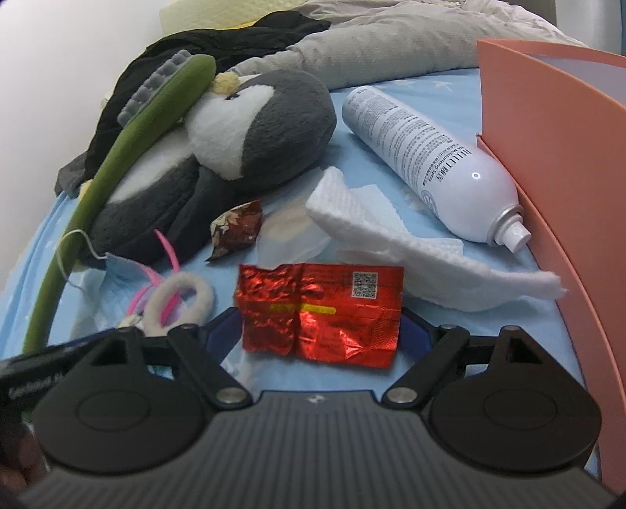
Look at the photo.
From this vantage point, how far off is the point at (229, 136)? -> 221 millimeters.
Okay, the point at (434, 441) versus the point at (405, 224): which one's closer to the camera? -> The closer one is the point at (434, 441).
distance from camera to the point at (264, 71)? -> 399 millimeters.
Which one's further back, the point at (174, 44) or the point at (302, 233)? -> The point at (174, 44), it's more distant.
How far off is the point at (153, 255) from whoever took this picture? -> Estimated at 230 millimeters.
